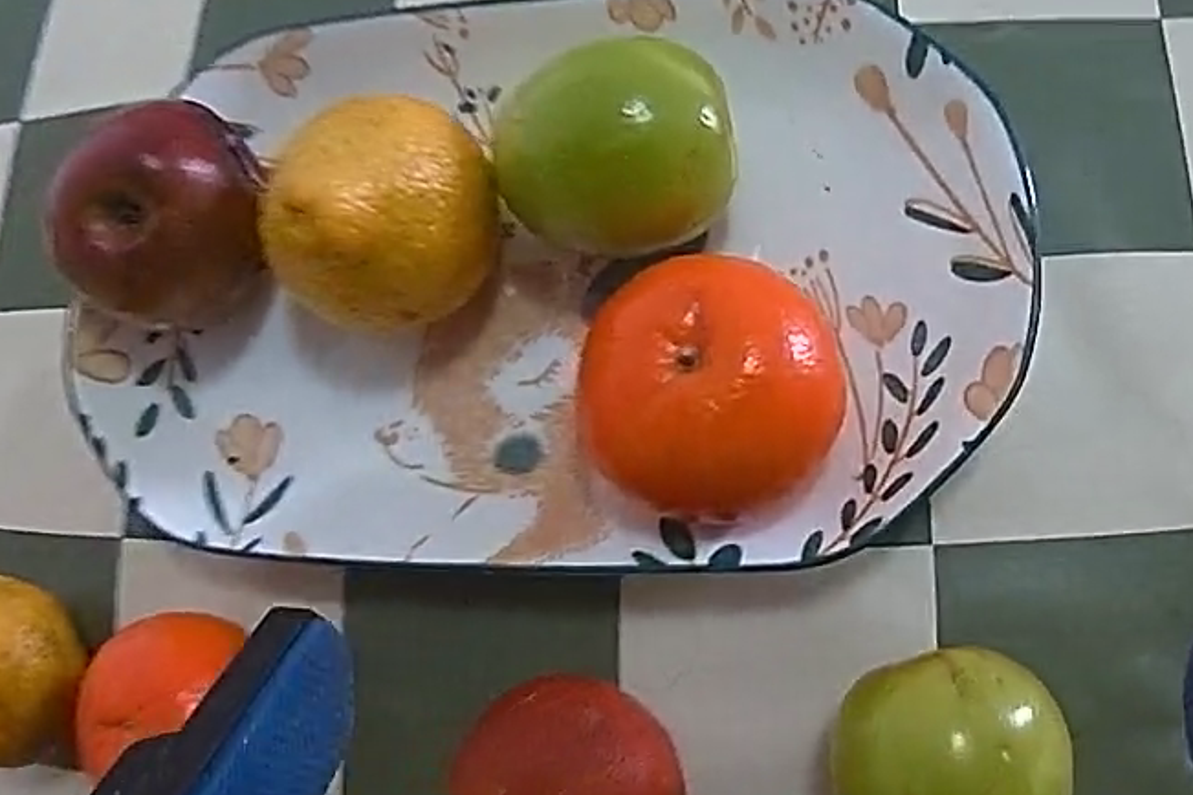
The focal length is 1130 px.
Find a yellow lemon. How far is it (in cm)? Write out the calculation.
Location: (383, 211)
Opposite edges: (381, 94), (381, 336)
Apparent size = 336 - 94 = 242 px
Actual size ≈ 5.9 cm
Depth = focal length * actual size / apparent size = 1130 * 5.9 / 242 = 27.5 cm
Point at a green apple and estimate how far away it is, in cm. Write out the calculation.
Location: (618, 147)
Opposite edges: (496, 178), (732, 118)
Apparent size = sqrt((732 - 496)^2 + (178 - 118)^2) = 244 px
Actual size ≈ 5.9 cm
Depth = focal length * actual size / apparent size = 1130 * 5.9 / 244 = 27.3 cm
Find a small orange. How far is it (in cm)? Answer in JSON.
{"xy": [151, 687], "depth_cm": 24.1}
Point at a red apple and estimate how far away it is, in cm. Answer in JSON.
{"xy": [151, 211], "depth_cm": 26.1}
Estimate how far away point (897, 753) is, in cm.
22.8
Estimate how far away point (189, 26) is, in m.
0.354
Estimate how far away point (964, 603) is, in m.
0.275
